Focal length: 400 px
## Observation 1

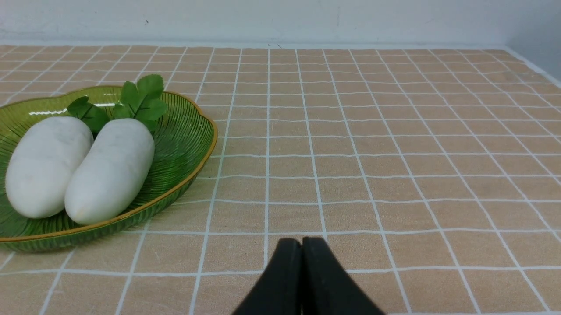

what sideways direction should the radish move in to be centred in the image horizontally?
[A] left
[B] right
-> B
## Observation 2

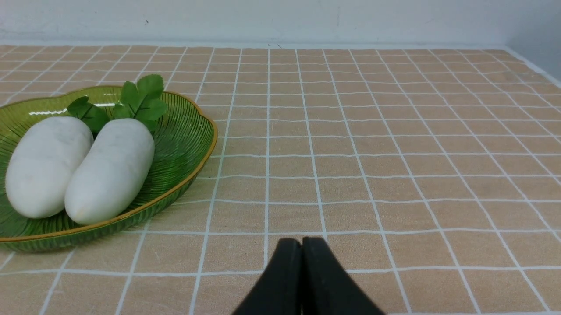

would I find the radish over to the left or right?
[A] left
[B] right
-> A
